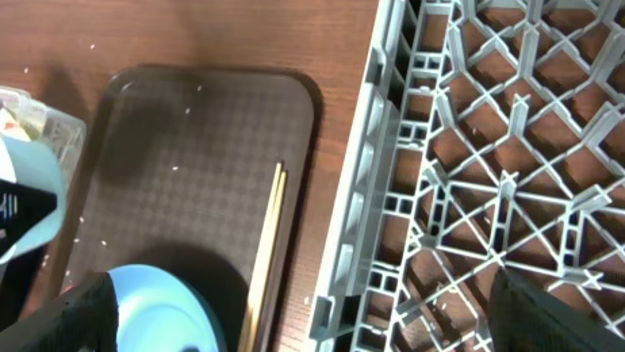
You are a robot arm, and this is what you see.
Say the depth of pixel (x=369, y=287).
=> About 38.3 cm.
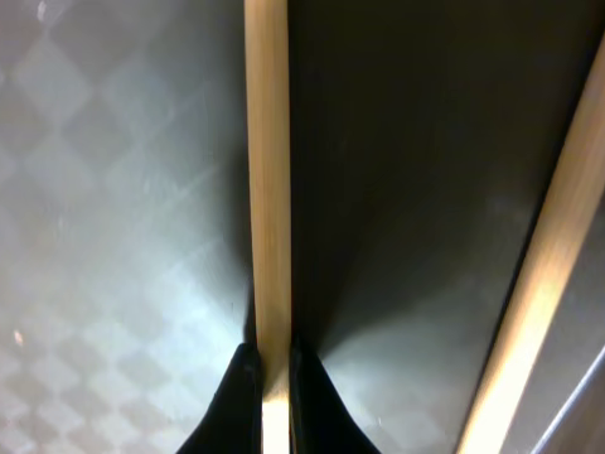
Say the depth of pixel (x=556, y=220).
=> About 7.8 cm.
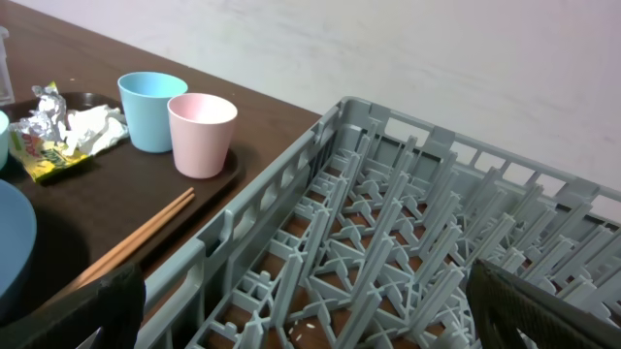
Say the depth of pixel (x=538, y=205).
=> About 42.1 cm.
